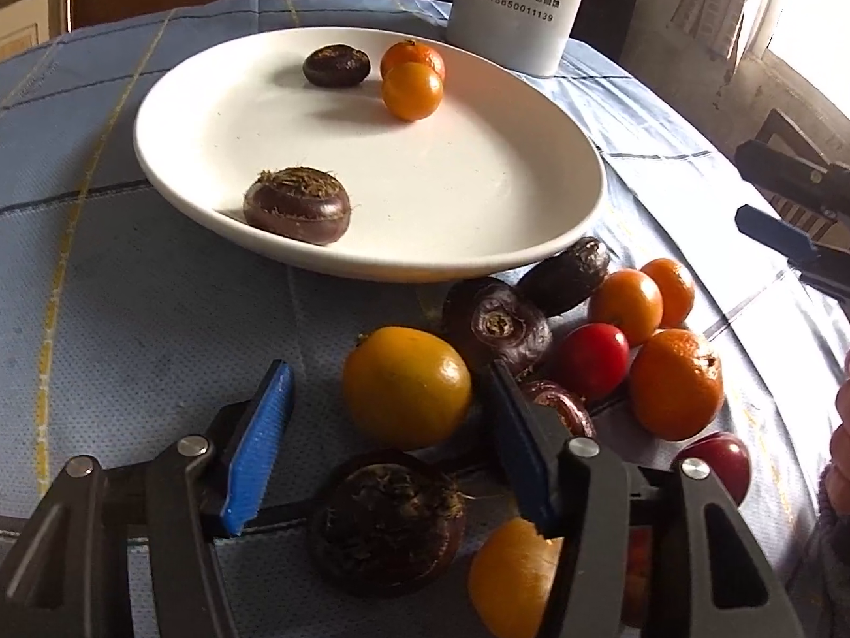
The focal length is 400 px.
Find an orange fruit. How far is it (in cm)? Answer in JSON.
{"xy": [514, 581], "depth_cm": 7.3}
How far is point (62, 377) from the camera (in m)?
0.110
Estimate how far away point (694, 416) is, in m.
0.110
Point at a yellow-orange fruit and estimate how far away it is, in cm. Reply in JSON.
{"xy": [406, 386], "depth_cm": 10.1}
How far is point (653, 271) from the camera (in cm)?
16.2
